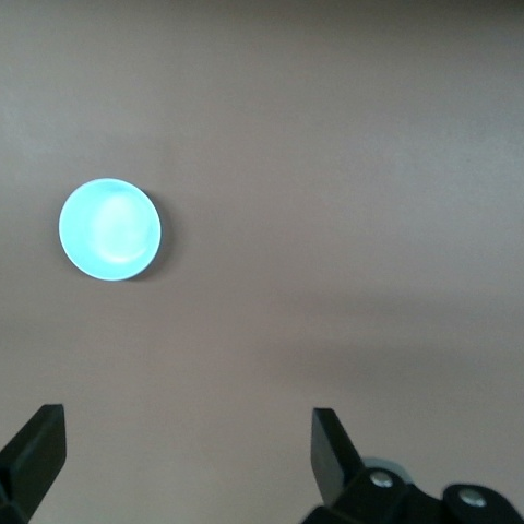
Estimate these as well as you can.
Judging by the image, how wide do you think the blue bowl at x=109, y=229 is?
Somewhere near 12.1 cm.
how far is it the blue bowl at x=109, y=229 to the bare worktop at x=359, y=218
approx 31.9 cm
